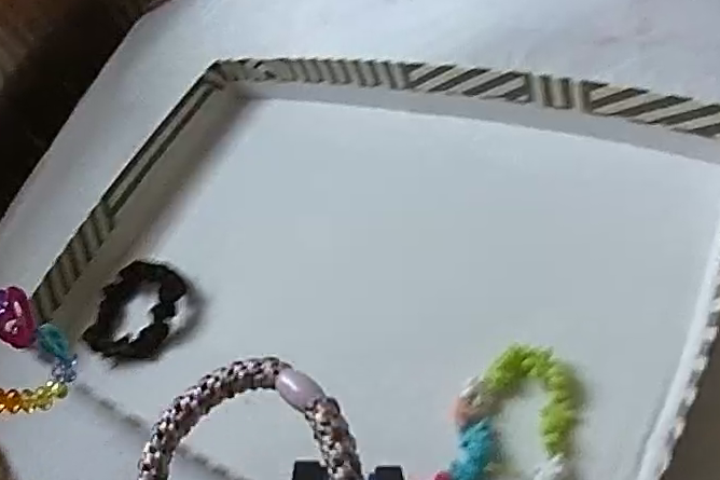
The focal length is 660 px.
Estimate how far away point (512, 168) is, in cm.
31.6
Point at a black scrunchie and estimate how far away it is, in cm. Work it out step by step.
Location: (135, 279)
Endpoints: (113, 361), (159, 264)
Apparent span = √((159 − 113)² + (361 − 264)²) = 107 px
Real span ≈ 6.0 cm
Distance from the camera = focal length × real span ÷ apparent span = 660 × 6.0 ÷ 107 = 37.0 cm
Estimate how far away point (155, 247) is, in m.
0.386
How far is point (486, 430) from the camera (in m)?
0.245
